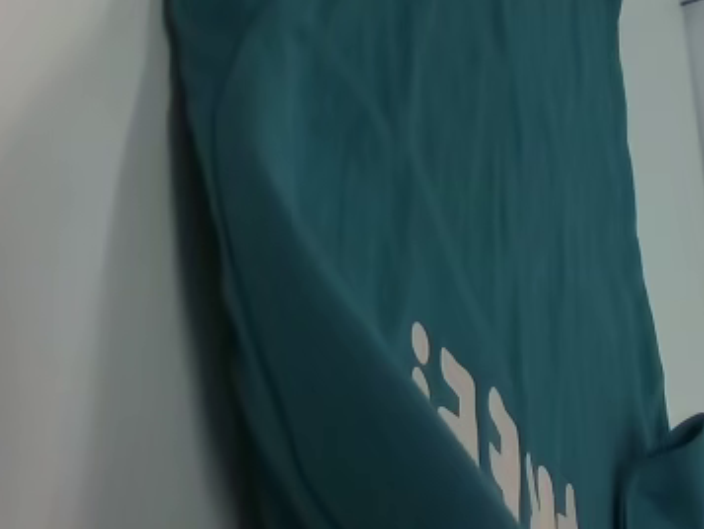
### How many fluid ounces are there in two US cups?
Two US cups hold 16 US fluid ounces.

### distance the spot at pixel 326,194 and the shirt at 419,158
84 mm

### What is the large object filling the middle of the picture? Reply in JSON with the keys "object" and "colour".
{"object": "shirt", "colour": "dark teal"}

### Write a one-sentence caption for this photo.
A dark teal shirt with pale lettering lies folded over on a plain, light surface.

### What's the distance to the shirt at 419,158 from the camera position?
406 mm

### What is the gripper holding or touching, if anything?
Nothing that can be seen; no gripper is in view

